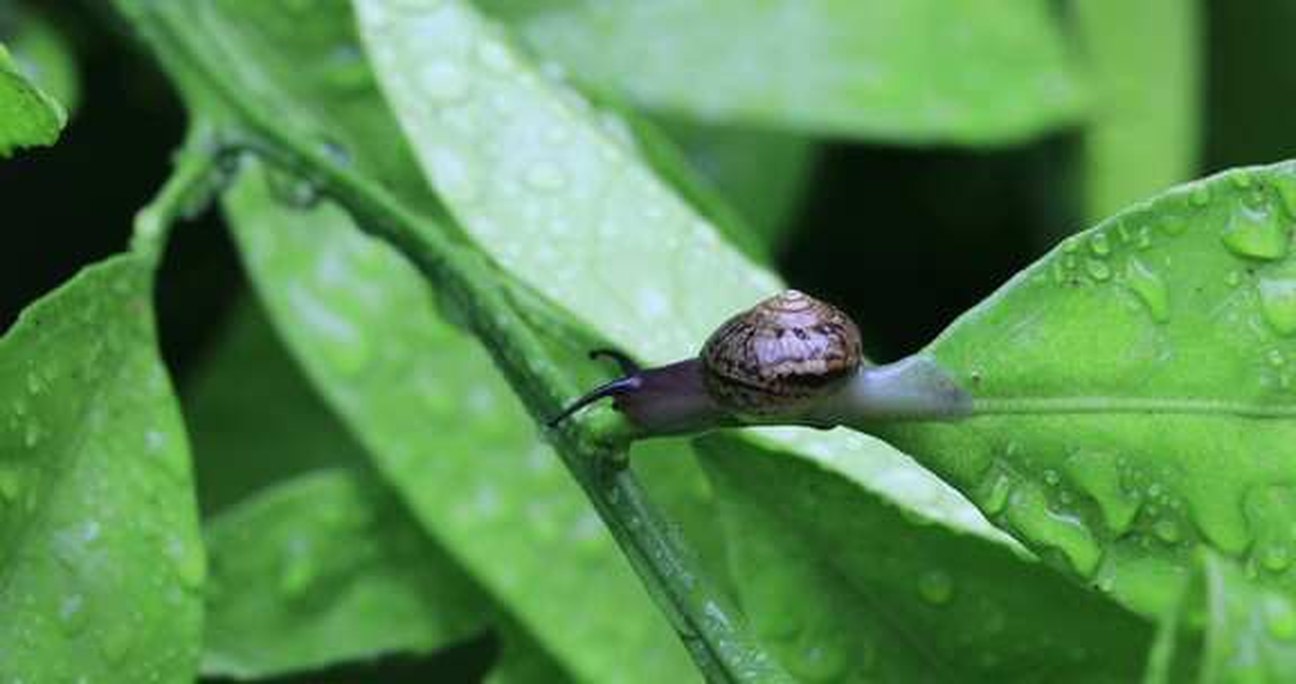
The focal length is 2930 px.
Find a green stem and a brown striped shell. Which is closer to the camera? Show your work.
Green stem: pixel (178, 192), depth ≈ 24.2 cm
Brown striped shell: pixel (779, 356), depth ≈ 19.1 cm
Comparison: 19.1 < 24.2
Closer to the camera: brown striped shell
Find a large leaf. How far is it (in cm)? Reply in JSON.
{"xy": [329, 581], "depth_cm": 26.3}
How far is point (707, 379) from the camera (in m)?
0.19
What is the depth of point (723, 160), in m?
0.31
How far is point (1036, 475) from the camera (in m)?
0.20
